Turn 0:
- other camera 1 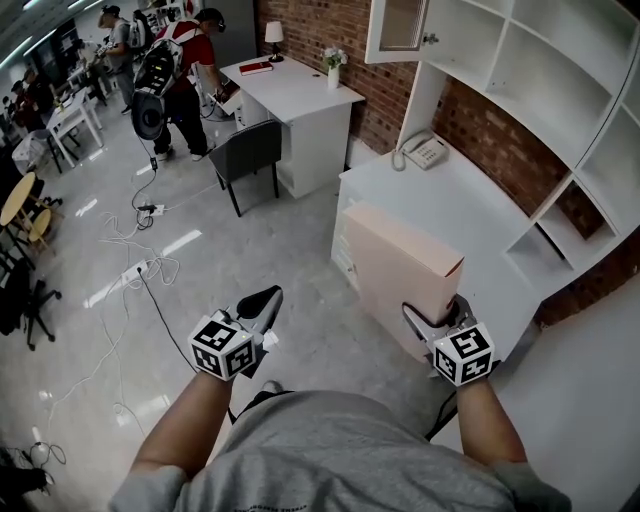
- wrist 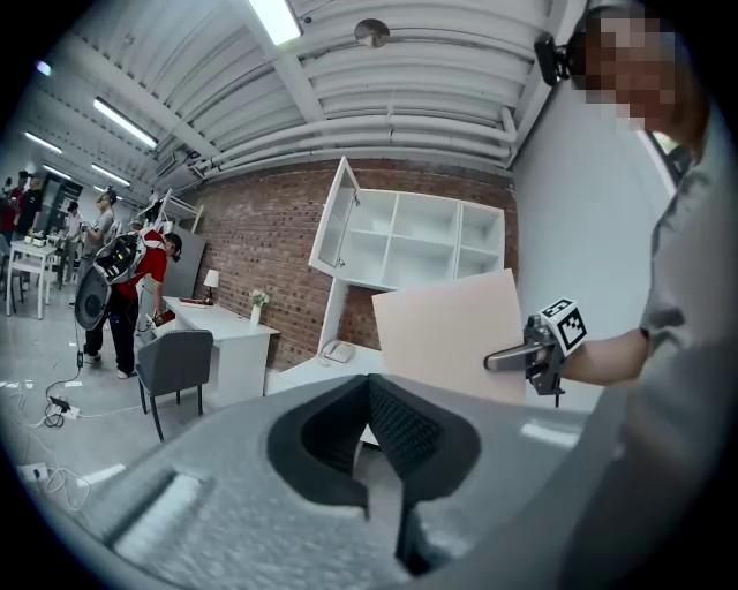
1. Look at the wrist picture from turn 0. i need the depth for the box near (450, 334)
26 cm
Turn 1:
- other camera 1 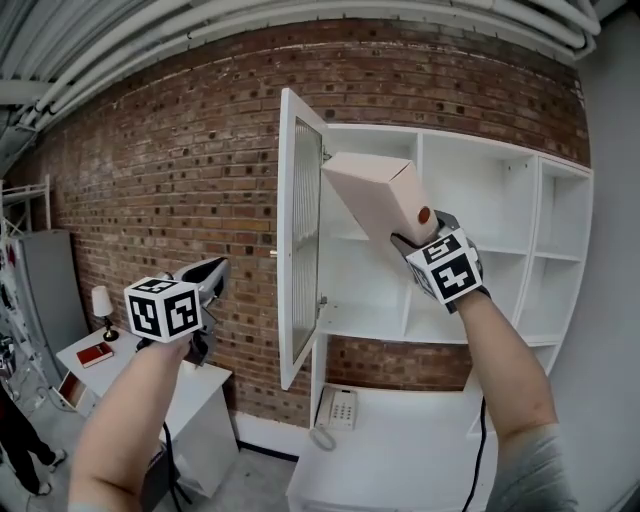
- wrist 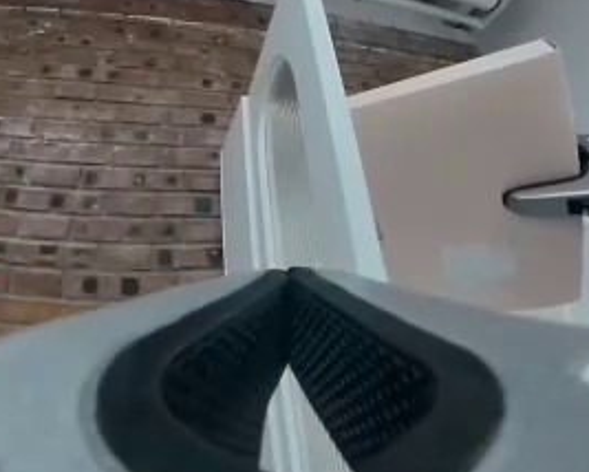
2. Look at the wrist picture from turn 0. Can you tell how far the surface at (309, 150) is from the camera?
147 cm
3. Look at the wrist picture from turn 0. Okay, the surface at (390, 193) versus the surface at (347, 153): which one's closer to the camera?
the surface at (390, 193)
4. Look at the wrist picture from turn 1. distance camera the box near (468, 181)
32 cm
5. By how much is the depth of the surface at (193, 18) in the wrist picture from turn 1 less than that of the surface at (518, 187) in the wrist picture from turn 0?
26 cm
